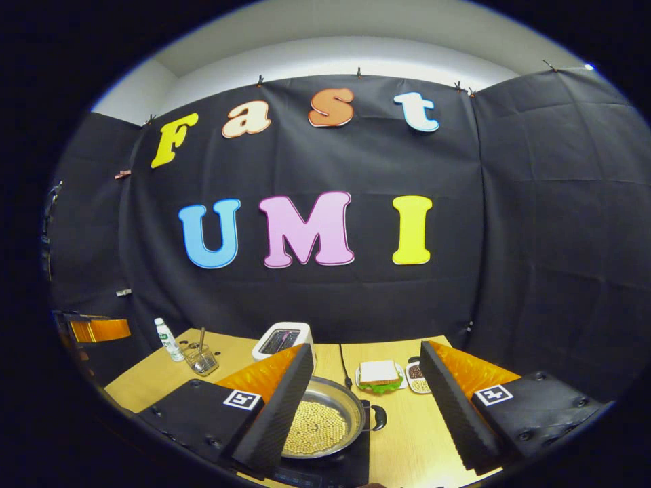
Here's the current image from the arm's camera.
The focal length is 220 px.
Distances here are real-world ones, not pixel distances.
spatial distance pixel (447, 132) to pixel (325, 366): 120.6 centimeters.
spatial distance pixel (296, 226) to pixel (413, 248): 48.0 centimeters.
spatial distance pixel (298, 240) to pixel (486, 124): 110.4 centimeters.
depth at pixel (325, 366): 60.1 centimeters.
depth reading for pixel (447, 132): 77.4 centimeters.
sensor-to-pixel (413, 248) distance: 82.8 centimeters.
